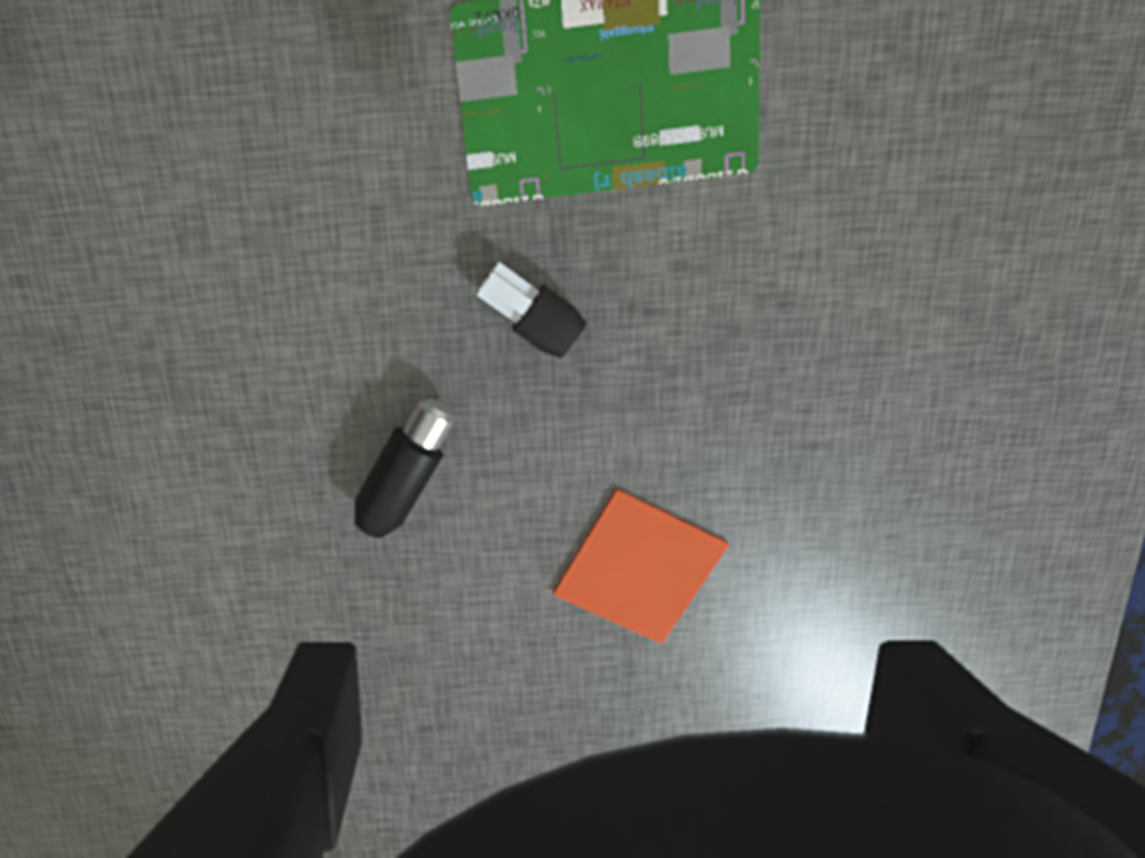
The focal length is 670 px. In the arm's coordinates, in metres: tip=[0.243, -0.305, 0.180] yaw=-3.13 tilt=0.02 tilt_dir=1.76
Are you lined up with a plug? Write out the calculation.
Plug: at (403, 469)
Spot straight below the gripper: (549, 456)
Offset right in the picture ≈ -0.047 m
Offset up in the picture ≈ 0.003 m
Picture right, in the arm's axes = (cos(yaw), sin(yaw)) = (cos(-3.13), sin(-3.13)) = (-1.000, -0.012)
Picture up, in the arm's axes = (-sin(yaw), cos(yaw)) = (0.012, -1.000)
Move = offset right × picture right + offset up × picture up = -0.047 × (-1.000, -0.012) + 0.003 × (0.012, -1.000) = (0.047, -0.002) m
Target = tip + move = (0.243, -0.305) + (0.047, -0.002) = (0.290, -0.307) m
Distance to move = √(0.047² + (-0.002)²) = 0.047 m
Lined up (within 0.02 m)? 0.047 ≥ 0.02, so no
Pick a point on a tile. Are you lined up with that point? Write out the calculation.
Tile: at (639, 567)
Spot straight below the gripper: (549, 456)
Offset right in the picture ≈ 0.033 m
Offset up in the picture ≈ -0.041 m
Picture right, in the arm's axes = (cos(yaw), sin(yaw)) = (cos(-3.13), sin(-3.13)) = (-1.000, -0.012)
Picture up, in the arm's axes = (-sin(yaw), cos(yaw)) = (0.012, -1.000)
Move = offset right × picture right + offset up × picture up = 0.033 × (-1.000, -0.012) + (-0.041) × (0.012, -1.000) = (-0.033, 0.041) m
Target = tip + move = (0.243, -0.305) + (-0.033, 0.041) = (0.210, -0.264) m
Distance to move = √((-0.033)² + 0.041²) = 0.053 m
Lined up (within 0.02 m)? 0.053 ≥ 0.02, so no
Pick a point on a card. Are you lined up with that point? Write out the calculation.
Card: at (605, 93)
Spot straight below the gripper: (549, 456)
Offset right in the picture ≈ 0.013 m
Offset up in the picture ≈ 0.111 m
Picture right, in the arm's axes = (cos(yaw), sin(yaw)) = (cos(-3.13), sin(-3.13)) = (-1.000, -0.012)
Picture up, in the arm's axes = (-sin(yaw), cos(yaw)) = (0.012, -1.000)
Move = offset right × picture right + offset up × picture up = 0.013 × (-1.000, -0.012) + 0.111 × (0.012, -1.000) = (-0.012, -0.111) m
Target = tip + move = (0.243, -0.305) + (-0.012, -0.111) = (0.231, -0.416) m
Distance to move = √((-0.012)² + (-0.111)²) = 0.112 m
Lined up (within 0.02 m)? 0.112 ≥ 0.02, so no
